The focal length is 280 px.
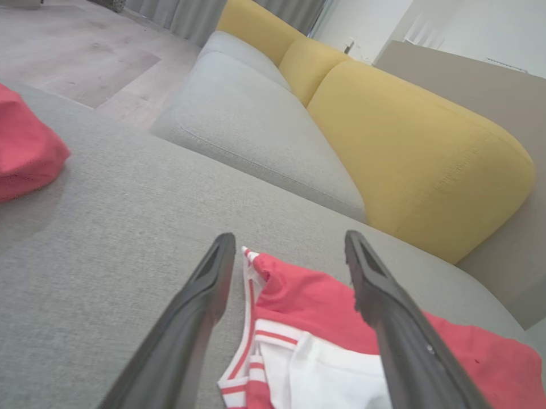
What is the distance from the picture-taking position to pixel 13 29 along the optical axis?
4.202 ft

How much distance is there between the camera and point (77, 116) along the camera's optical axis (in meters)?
0.351

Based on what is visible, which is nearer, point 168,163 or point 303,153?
point 168,163

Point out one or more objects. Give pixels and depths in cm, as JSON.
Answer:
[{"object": "garment", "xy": [317, 329], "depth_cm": 22.1}]

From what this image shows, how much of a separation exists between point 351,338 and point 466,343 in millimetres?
189

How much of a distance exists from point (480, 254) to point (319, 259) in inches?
28.23

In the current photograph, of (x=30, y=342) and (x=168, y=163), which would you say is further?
(x=168, y=163)

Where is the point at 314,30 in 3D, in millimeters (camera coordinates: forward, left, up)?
(3191, -476, 1986)

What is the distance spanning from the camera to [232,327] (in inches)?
8.25

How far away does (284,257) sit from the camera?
11.91 inches

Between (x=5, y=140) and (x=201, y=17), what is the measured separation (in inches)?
143.25

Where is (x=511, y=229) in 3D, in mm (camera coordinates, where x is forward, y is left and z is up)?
(727, -669, -70)

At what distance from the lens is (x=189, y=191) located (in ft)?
1.054

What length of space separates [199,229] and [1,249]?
0.466 ft

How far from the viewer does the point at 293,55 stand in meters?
2.244

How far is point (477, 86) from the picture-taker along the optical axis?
3.285 ft

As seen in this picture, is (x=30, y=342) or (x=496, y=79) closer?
(x=30, y=342)

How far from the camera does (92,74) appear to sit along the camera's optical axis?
1.321 m
